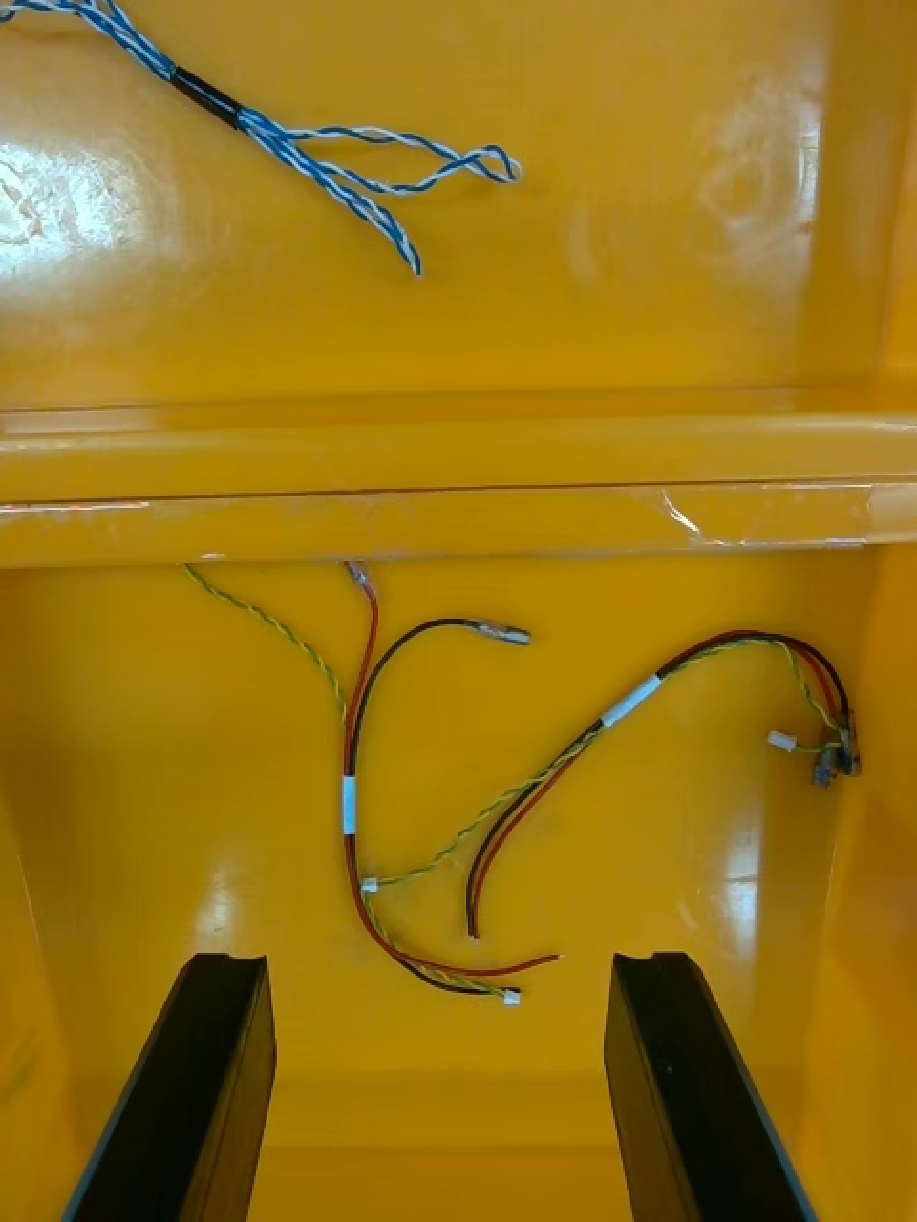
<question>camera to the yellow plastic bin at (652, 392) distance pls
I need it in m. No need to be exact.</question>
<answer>0.22</answer>
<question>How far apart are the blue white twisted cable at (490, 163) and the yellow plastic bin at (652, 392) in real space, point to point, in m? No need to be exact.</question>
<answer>0.08</answer>
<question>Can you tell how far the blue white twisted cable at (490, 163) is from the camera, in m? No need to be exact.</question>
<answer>0.21</answer>
